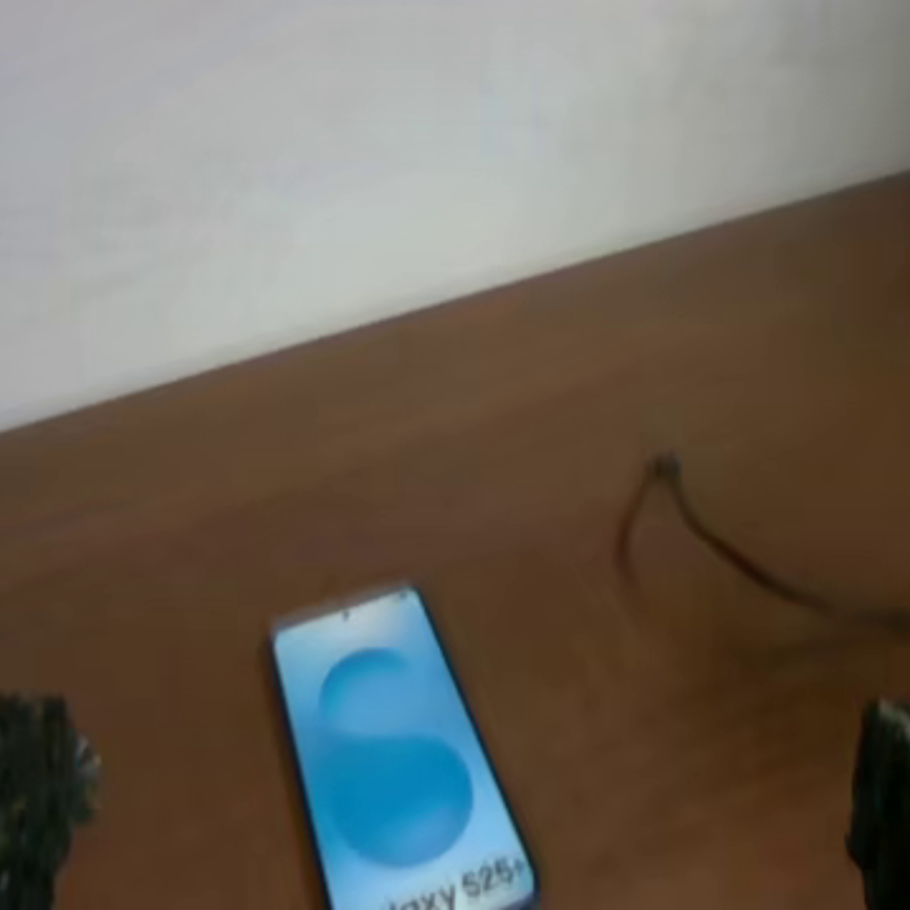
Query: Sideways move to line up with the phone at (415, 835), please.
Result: Left: 25 millimetres.
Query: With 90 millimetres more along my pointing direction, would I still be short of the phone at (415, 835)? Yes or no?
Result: Yes.
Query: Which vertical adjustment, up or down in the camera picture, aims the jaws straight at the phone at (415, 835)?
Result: Down.
